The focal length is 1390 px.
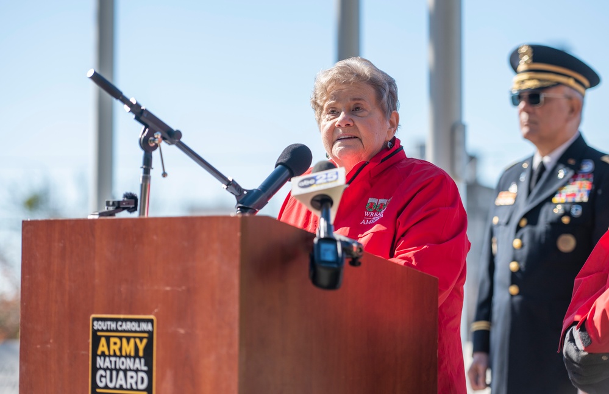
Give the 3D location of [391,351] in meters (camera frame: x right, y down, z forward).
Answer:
(0.21, 0.37, 3.33)

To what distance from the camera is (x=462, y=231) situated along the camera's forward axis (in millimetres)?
4039

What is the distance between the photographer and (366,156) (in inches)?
186

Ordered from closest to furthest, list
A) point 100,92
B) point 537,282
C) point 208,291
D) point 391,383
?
point 208,291, point 391,383, point 537,282, point 100,92

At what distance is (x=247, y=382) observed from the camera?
2.45m

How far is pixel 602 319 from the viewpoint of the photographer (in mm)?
3502

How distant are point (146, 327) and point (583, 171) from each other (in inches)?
147

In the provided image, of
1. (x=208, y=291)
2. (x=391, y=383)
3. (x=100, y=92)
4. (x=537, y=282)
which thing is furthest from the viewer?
(x=100, y=92)

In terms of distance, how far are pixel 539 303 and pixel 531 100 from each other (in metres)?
1.00

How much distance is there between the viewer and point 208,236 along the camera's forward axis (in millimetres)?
2518

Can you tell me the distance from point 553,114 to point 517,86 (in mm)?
363

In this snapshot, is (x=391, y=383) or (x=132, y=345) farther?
(x=391, y=383)

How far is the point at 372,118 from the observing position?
4.73 m

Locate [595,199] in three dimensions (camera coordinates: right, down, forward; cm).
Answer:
(122, 1, 581)

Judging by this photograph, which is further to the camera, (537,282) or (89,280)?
(537,282)

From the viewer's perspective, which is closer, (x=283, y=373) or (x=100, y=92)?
(x=283, y=373)

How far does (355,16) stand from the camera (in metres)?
10.1

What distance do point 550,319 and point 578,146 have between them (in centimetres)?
91

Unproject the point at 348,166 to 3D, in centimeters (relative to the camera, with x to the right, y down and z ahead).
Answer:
(15, -10, 482)

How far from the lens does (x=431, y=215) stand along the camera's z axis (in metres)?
3.95

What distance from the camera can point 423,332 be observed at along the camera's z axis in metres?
3.51

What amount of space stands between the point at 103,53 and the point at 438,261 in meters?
8.69

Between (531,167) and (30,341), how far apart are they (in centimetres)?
401
